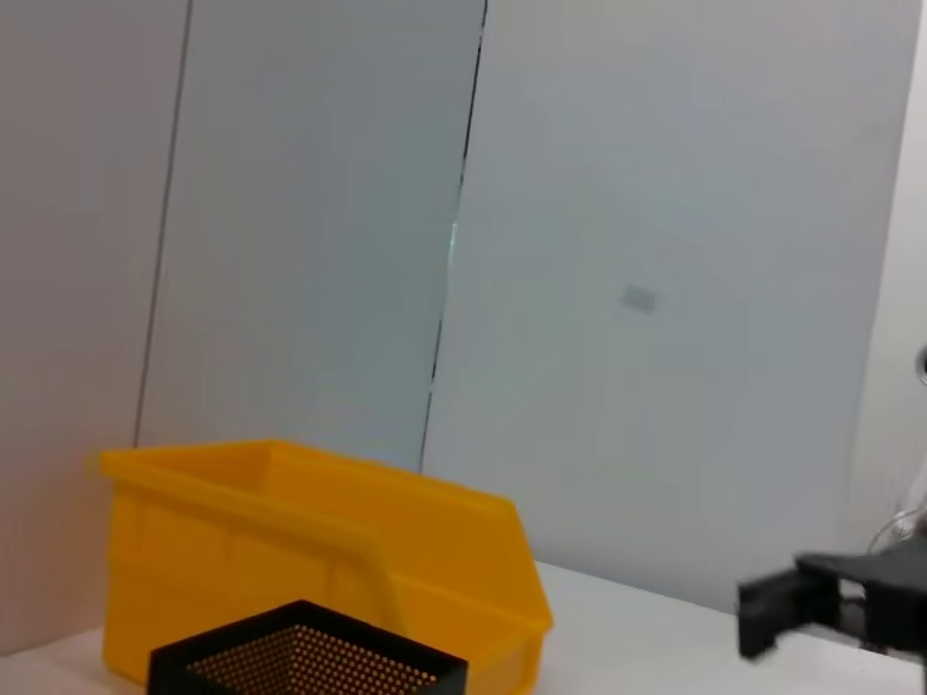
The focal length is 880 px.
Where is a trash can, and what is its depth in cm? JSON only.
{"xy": [320, 566], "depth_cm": 40.8}
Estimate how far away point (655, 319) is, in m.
0.843
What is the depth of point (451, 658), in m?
0.294
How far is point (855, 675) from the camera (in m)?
0.665
